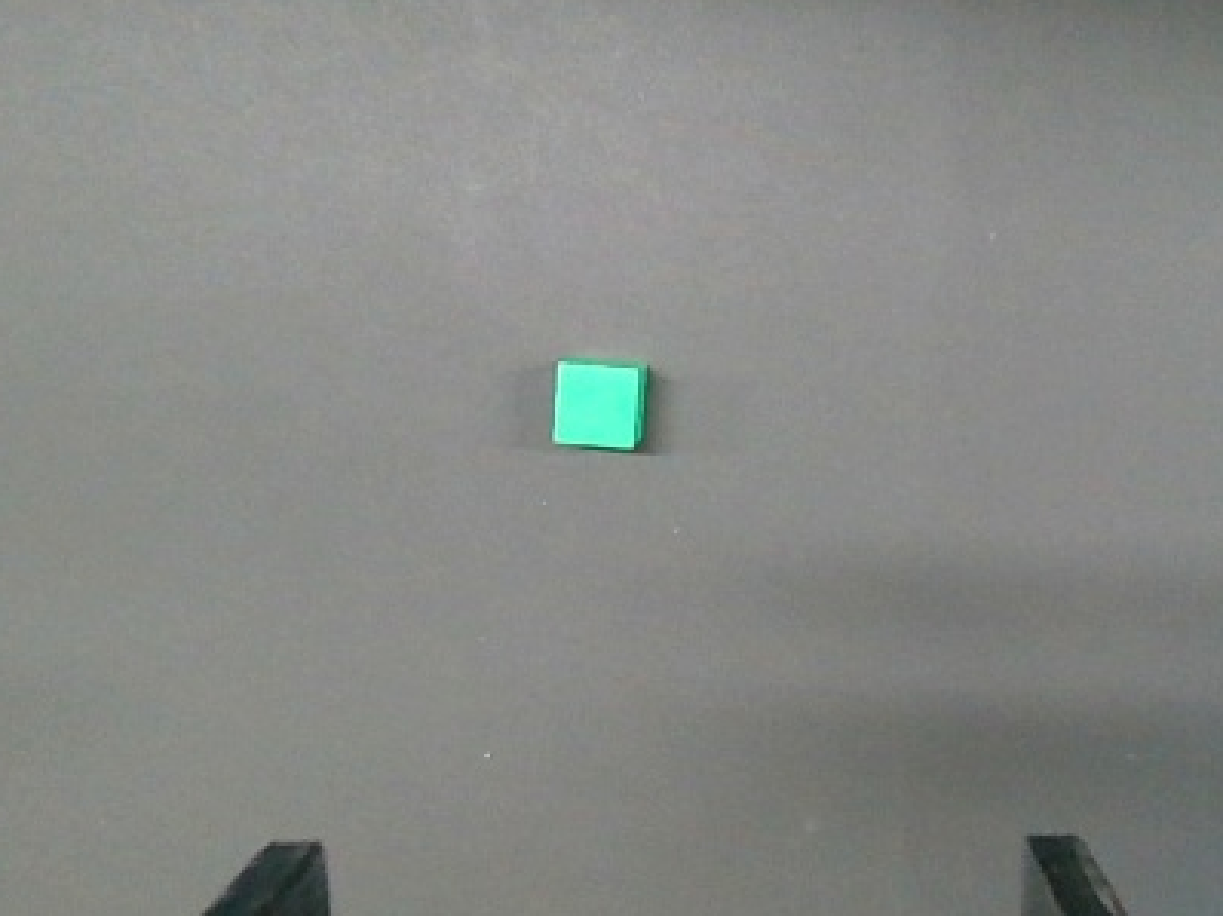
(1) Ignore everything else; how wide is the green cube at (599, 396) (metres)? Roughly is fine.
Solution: It measures about 0.04 m.
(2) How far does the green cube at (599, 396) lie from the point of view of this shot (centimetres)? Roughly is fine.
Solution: The camera is 53 cm from the green cube at (599, 396).
